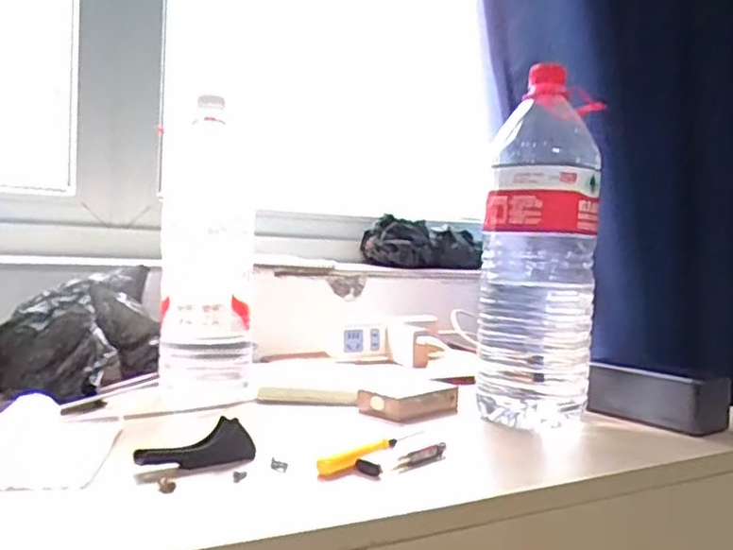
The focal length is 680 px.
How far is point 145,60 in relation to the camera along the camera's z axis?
101.9 centimetres

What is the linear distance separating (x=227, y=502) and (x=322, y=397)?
0.25m

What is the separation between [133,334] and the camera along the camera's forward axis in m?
0.77

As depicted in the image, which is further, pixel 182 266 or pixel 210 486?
pixel 182 266

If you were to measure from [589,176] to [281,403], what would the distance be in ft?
1.19

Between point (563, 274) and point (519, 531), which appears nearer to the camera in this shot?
point (519, 531)

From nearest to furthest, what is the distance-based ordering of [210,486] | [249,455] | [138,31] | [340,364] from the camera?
[210,486] → [249,455] → [340,364] → [138,31]

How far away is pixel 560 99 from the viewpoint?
0.65 meters

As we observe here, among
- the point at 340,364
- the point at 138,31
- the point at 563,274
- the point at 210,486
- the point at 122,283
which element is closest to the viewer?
the point at 210,486

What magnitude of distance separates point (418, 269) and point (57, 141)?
563mm

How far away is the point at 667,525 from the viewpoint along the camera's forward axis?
507 mm

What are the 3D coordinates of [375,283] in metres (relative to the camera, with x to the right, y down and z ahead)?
(0.013, 0.012, 1.011)

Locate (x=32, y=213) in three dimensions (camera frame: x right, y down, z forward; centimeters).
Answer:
(-45.0, -8.3, 92.2)

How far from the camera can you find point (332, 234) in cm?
110.6

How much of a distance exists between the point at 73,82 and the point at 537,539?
847 millimetres

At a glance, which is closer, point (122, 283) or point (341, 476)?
point (341, 476)

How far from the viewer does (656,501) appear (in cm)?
50.7

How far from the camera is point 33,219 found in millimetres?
916

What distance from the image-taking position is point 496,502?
0.44 m

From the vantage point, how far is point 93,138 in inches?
37.76

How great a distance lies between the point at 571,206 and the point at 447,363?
34.8 cm

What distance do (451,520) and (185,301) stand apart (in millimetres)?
347

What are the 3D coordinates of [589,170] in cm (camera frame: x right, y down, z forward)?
(19.7, -9.2, 60.4)
